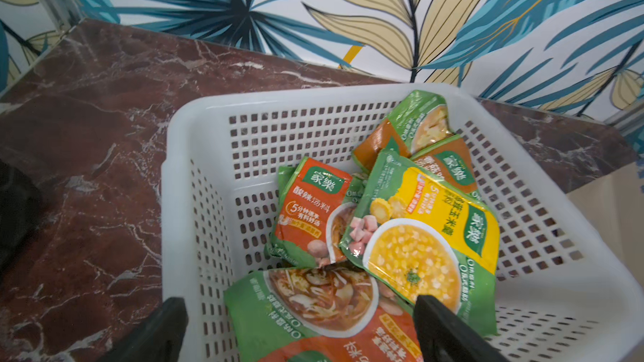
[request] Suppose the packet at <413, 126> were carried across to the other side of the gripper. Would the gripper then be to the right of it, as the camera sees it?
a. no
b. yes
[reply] b. yes
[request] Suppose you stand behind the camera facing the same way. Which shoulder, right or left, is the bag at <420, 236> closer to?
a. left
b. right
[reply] b. right
